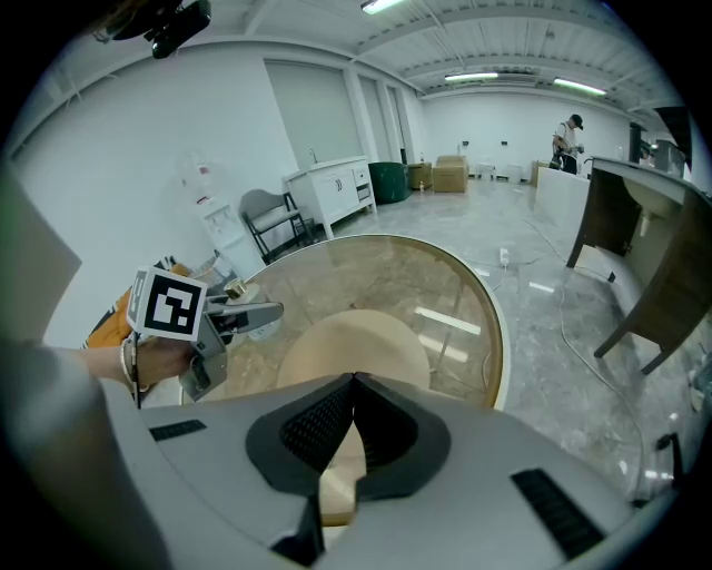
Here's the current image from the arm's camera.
> From where this photo was taken, how far away is the surface at <263, 190>? Measure in m. Round it.
1.5 m
> Estimate the extra distance from the camera to the surface at <503, 258> compared with the surface at <436, 267>. Measure in m. Round it.
0.5 m
> Depth of the surface at <299, 179> from the viewer? Measure in m. Round it.
1.6 m
> Depth of the surface at <238, 266> from the viewer? Measure in m. Round it.
1.4 m
